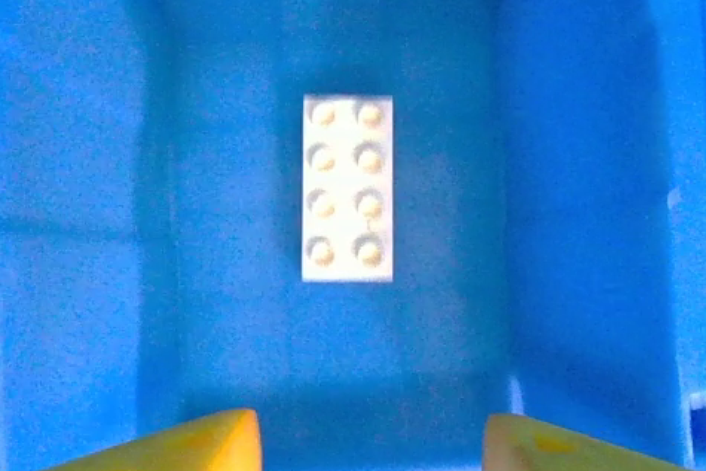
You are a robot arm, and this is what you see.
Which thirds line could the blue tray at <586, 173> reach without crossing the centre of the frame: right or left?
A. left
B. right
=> B
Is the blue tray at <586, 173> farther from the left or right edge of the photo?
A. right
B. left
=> B
